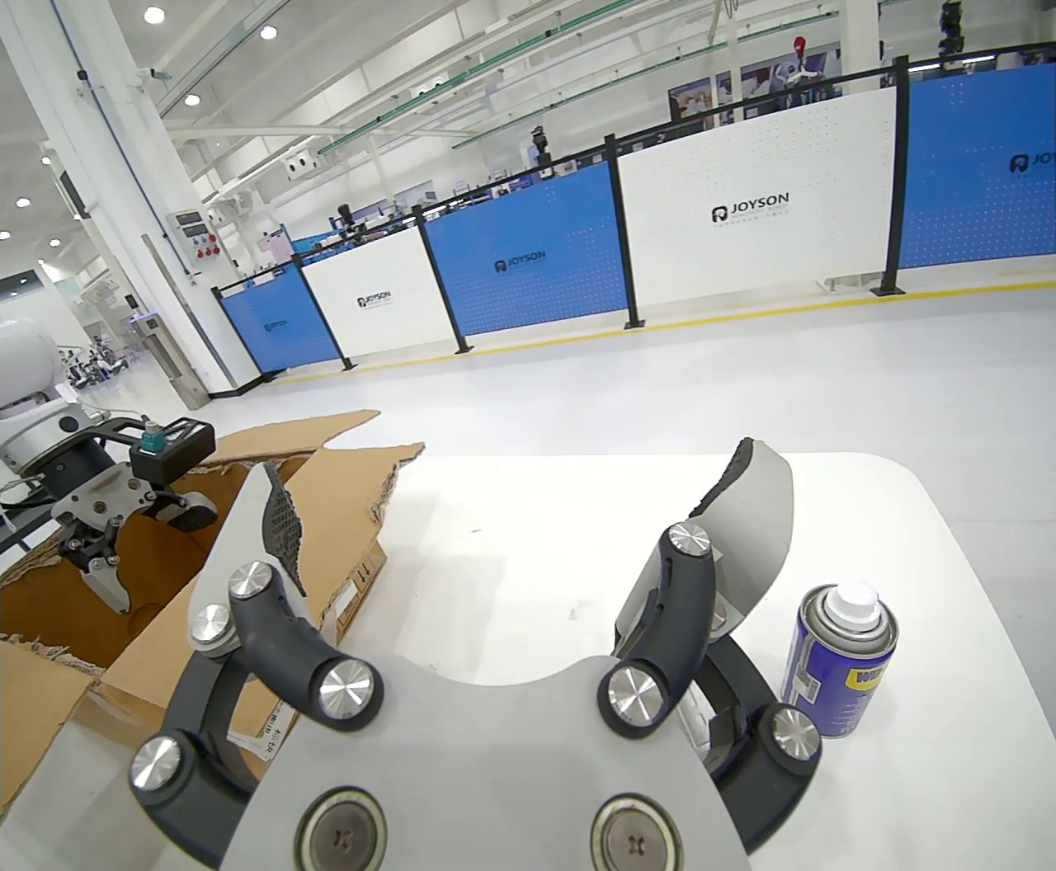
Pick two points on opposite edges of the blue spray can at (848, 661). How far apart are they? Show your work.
Real size ≈ 4.4 cm
Endpoints: (793, 636), (882, 677)
Apparent size = √((882 - 793)² + (677 - 636)²) = 98 px
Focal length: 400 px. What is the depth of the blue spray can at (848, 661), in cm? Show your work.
Distance = focal length · real size / apparent size = 400 · 4.4 / 98 = 18.0 cm
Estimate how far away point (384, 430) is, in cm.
241.8
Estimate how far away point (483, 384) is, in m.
2.58
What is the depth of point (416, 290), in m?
3.25
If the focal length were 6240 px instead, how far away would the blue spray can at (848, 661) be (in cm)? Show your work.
Distance = focal length · real size / apparent size = 6240 · 4.4 / 98 = 280.2 cm
